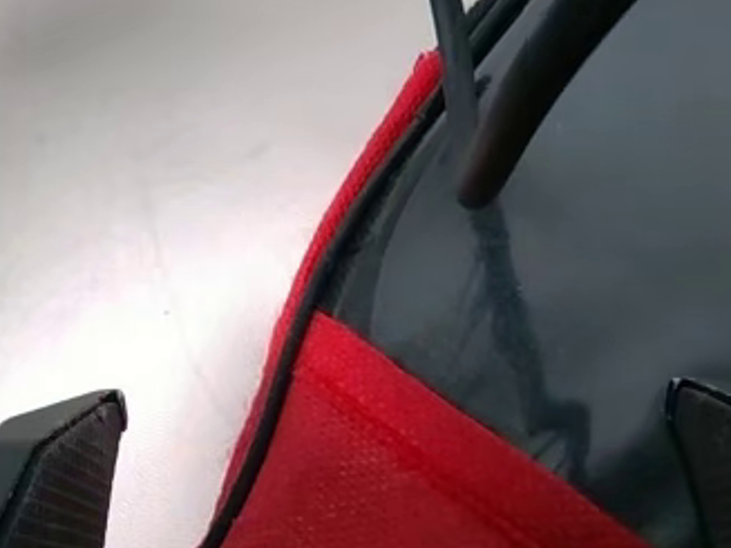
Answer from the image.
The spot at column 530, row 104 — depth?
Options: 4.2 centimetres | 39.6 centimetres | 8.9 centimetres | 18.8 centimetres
8.9 centimetres
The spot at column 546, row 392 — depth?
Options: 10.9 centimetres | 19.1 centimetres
10.9 centimetres
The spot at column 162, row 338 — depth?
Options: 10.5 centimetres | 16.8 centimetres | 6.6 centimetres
16.8 centimetres
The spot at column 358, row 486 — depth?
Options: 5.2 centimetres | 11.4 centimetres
11.4 centimetres
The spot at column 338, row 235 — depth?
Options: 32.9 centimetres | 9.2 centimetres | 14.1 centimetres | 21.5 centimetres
14.1 centimetres
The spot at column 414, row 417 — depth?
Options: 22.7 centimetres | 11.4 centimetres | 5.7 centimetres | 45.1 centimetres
11.4 centimetres
